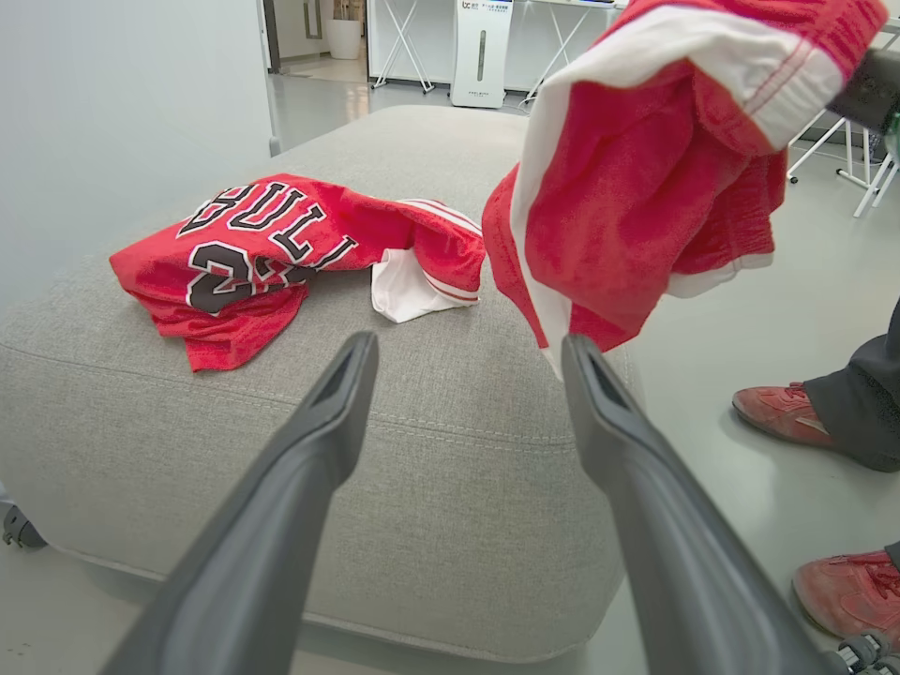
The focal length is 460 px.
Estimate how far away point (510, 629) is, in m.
0.34
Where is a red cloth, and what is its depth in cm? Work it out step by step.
Position in the image: (219, 270)
Edge pixels: (140, 302), (461, 215)
Size in pixels = √((461 - 140)² + (302 - 215)²) = 333 px
True size ≈ 23.4 cm
Distance from the camera = focal length · true size / size in pixels = 460 · 23.4 / 333 = 32.3 cm
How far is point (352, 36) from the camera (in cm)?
385.3
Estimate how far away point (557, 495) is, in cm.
29.1
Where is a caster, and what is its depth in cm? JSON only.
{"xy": [20, 532], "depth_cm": 48.9}
